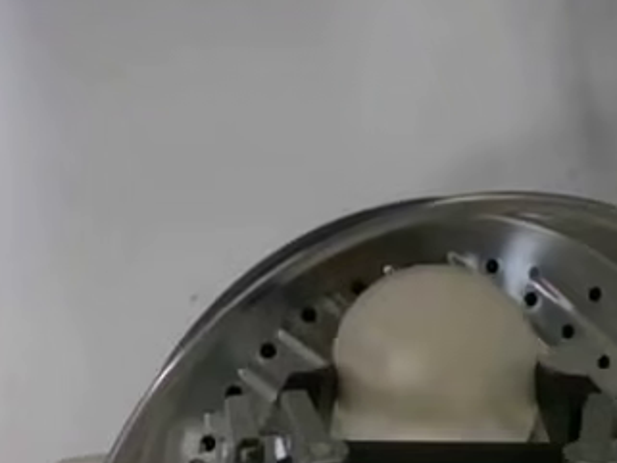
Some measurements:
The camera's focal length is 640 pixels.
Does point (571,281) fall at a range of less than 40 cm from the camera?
yep
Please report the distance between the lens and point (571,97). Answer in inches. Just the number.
17.9
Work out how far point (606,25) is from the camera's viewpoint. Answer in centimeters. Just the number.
45.9
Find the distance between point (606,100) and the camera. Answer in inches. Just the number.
18.1
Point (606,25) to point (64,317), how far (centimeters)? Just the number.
43.5
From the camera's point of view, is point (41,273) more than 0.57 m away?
nope
